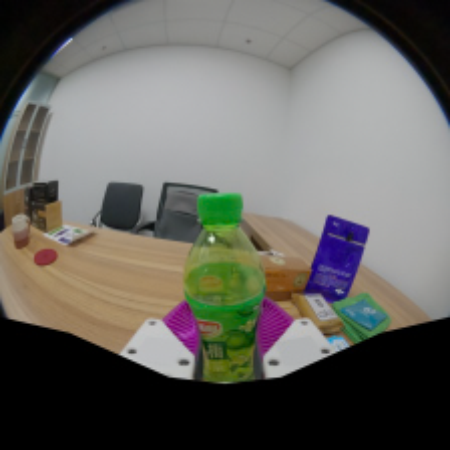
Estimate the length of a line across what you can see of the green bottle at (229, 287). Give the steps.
Physical size ~ 4.6 cm
Edges: (183, 287), (264, 287)
Size in pixels = 264 - 183 = 81 px
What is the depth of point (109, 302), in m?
0.221
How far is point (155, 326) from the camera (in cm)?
8.4
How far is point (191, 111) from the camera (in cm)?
134.4
